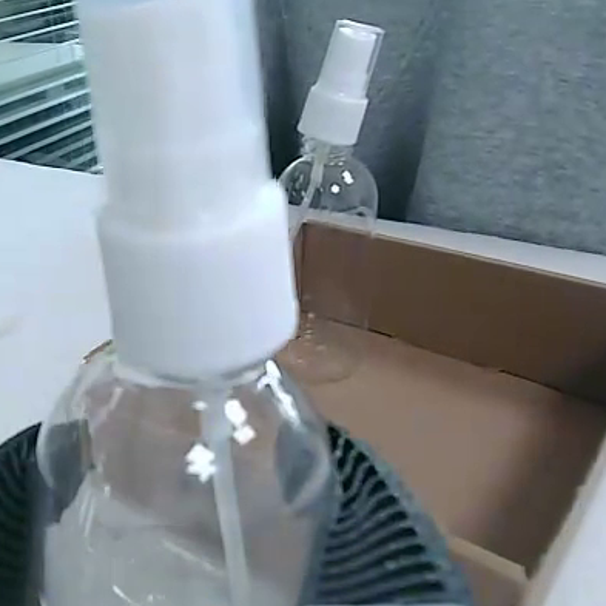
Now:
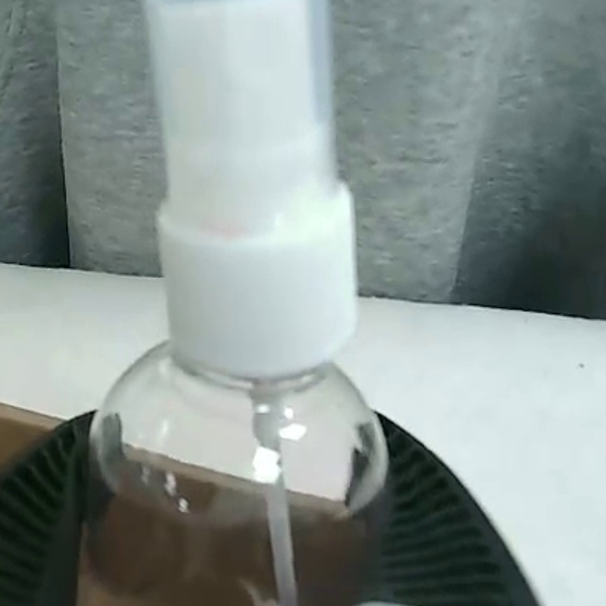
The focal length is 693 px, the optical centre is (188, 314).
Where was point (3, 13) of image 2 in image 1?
[407, 50]
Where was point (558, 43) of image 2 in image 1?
out of view
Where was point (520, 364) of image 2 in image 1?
out of view
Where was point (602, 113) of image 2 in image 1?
out of view
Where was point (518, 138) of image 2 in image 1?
out of view
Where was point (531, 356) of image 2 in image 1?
out of view
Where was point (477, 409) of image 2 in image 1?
out of view
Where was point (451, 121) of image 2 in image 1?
out of view
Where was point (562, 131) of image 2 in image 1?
out of view
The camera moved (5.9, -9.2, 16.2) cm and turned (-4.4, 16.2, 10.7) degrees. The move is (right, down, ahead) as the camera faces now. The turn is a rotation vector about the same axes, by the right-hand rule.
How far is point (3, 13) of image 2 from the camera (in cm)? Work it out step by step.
Match in image 1: (407, 50)
Lens distortion: small
Without the rotation = (407, 50) rotated by (4.4, -16.2, -10.7) degrees = (152, -20)
Shift in x = 152 - 3 = 149 px
Pixels from centre = 152 - 188 = -36 px
Depth = (focal length * move right - pixels from centre * move ahead) / shift = (693 * 5.9 - (-36) * 16.2) / 149 = (4088.7 - (-583.2)) / 149 = 4671.9 / 149 = 31.4 cm
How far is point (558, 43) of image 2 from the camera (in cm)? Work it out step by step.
Match in image 1: out of view, so can't triangulate
Estimated depth ~ 27.3 cm
